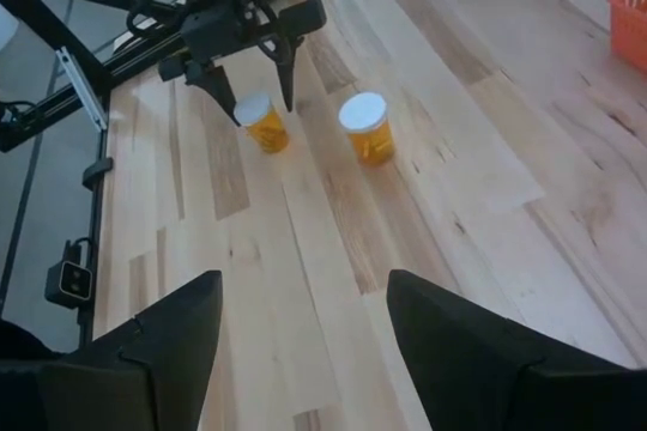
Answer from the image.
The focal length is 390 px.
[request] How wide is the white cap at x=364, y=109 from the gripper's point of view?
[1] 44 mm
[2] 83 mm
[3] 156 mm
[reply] [1]
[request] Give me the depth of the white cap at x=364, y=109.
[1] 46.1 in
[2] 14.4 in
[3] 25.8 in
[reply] [2]
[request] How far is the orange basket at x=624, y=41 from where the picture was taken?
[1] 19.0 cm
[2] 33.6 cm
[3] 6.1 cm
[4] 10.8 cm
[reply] [2]
